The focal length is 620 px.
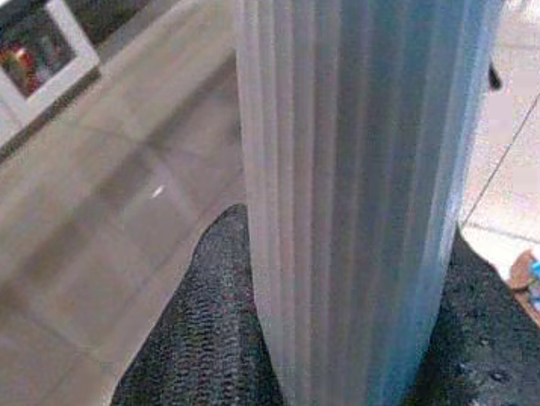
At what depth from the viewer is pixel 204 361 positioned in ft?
0.204

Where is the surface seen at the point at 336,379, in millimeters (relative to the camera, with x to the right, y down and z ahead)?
(7, 19, 65)

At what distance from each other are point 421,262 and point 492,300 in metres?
0.015

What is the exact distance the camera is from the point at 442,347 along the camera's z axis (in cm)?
6.5

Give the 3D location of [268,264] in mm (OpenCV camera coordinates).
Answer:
(0, 6, 62)

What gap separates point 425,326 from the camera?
6.4 cm

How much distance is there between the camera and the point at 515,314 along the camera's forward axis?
6.7 cm

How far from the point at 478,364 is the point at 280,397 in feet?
0.073

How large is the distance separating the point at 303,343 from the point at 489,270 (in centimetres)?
2.8

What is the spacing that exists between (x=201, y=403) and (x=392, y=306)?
0.020 metres

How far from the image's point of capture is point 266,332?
2.66 inches

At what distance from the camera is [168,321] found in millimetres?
69

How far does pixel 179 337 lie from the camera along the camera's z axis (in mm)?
65

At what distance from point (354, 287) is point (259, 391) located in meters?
0.016

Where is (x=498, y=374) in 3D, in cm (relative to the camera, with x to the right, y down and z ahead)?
(2.2, 1.7, 6.0)

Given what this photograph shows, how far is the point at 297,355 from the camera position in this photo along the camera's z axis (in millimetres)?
65

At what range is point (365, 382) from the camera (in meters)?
0.066
